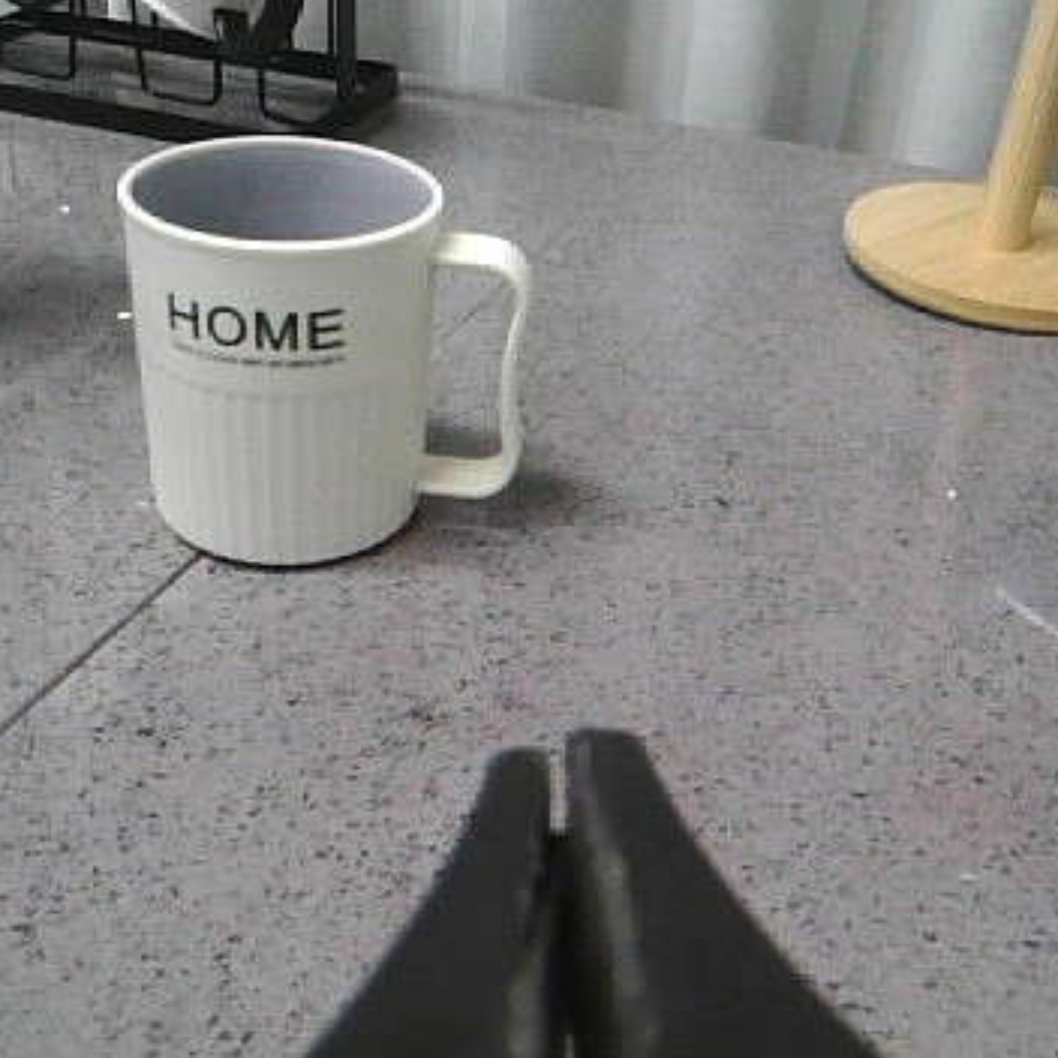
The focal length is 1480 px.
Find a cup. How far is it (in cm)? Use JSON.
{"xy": [287, 253], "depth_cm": 34.9}
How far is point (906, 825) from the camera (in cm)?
33.4
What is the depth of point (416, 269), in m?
0.373
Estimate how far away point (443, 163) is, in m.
0.692
